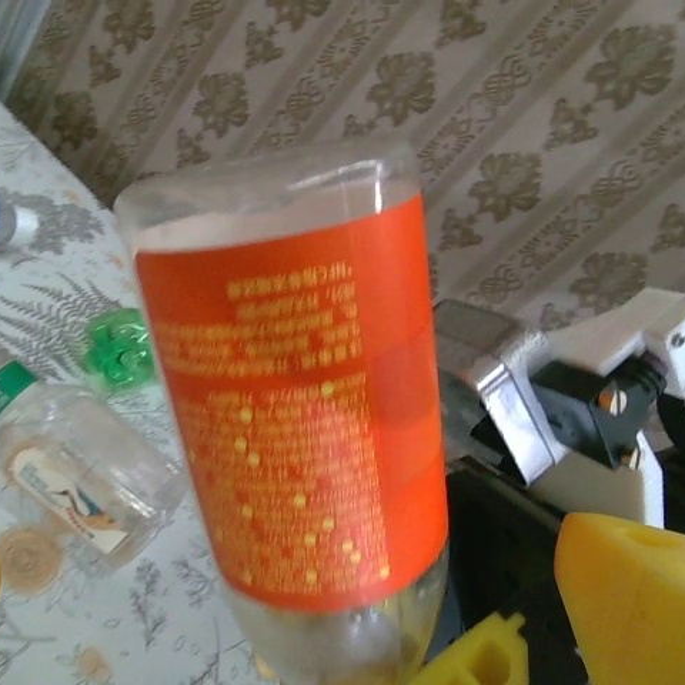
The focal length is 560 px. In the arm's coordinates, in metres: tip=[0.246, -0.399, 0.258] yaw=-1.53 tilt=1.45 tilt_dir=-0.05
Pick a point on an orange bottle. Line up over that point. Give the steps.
Orange bottle: at (293, 414)
Where the gripper would land: below the picture
Offset right in the picture ≈ -0.007 m
Offset up in the picture ≈ 0.013 m
Picture right, in the arm's axes = (cos(yaw), sin(yaw)) = (cos(-1.53), sin(-1.53)) = (0.041, -0.999)
Picture up, in the arm's axes = (-sin(yaw), cos(yaw)) = (0.999, 0.041)
Move = offset right × picture right + offset up × picture up = -0.007 × (0.041, -0.999) + 0.013 × (0.999, 0.041) = (0.013, 0.008) m
New position = tip + move = (0.246, -0.399) + (0.013, 0.008) = (0.259, -0.391) m
Length of the move = √(0.013² + 0.008²) = 0.015 m
Lined up already (within 0.02 m)? 0.015 < 0.02, so yes
